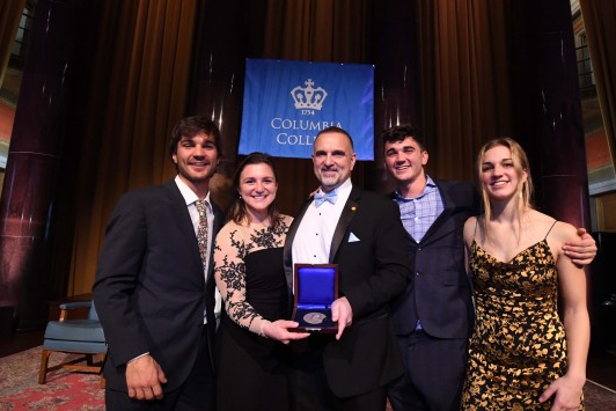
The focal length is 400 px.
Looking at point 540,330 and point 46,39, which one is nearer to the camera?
point 540,330

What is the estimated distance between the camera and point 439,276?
1677 millimetres

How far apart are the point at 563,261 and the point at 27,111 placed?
6438mm

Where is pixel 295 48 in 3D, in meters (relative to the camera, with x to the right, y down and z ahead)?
(-0.19, -2.54, 6.47)

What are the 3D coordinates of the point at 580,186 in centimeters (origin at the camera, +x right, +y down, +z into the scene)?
(361, -25, 517)

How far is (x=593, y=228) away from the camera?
8920 millimetres

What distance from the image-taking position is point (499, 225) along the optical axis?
149 centimetres

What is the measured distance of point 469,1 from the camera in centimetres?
659

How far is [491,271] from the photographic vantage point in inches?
55.9

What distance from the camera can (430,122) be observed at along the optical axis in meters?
6.33

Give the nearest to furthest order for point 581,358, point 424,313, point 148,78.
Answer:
1. point 581,358
2. point 424,313
3. point 148,78

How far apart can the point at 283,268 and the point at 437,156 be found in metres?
5.28

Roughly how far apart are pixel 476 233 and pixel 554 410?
2.12ft

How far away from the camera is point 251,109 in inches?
216

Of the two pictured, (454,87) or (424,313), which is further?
(454,87)

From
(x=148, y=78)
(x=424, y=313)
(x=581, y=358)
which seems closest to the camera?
(x=581, y=358)

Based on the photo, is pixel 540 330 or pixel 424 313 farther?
pixel 424 313

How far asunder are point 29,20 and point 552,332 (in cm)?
1191

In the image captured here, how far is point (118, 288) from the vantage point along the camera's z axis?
127 centimetres

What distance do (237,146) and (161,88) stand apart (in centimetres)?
198

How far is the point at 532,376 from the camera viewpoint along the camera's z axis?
1323 mm

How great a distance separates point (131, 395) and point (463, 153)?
6034mm

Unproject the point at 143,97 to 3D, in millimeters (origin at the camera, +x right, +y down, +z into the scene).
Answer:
(-2601, -1704, 6436)
